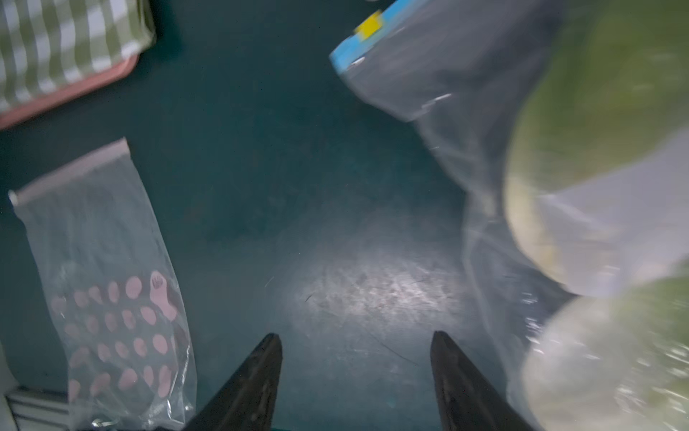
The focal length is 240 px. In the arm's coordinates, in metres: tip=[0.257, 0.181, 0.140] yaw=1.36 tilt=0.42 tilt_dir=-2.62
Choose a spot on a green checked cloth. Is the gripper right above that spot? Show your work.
Green checked cloth: at (106, 24)
Going straight down, the gripper lands at: (394, 247)
Offset right in the image ≈ -0.303 m
Offset up in the image ≈ 0.202 m
Image right, in the arm's axes = (cos(yaw), sin(yaw)) = (cos(1.36), sin(1.36)) = (0.209, 0.978)
Image up, in the arm's axes = (-sin(yaw), cos(yaw)) = (-0.978, 0.209)
Move = offset right × image right + offset up × image up = -0.303 × (0.209, 0.978) + 0.202 × (-0.978, 0.209) = (-0.261, -0.254) m
Target = tip + move = (0.257, 0.181) + (-0.261, -0.254) = (-0.004, -0.073) m
Distance to move = √((-0.261)² + (-0.254)²) = 0.364 m
Lined up (within 0.02 m)? 0.364 ≥ 0.02, so no
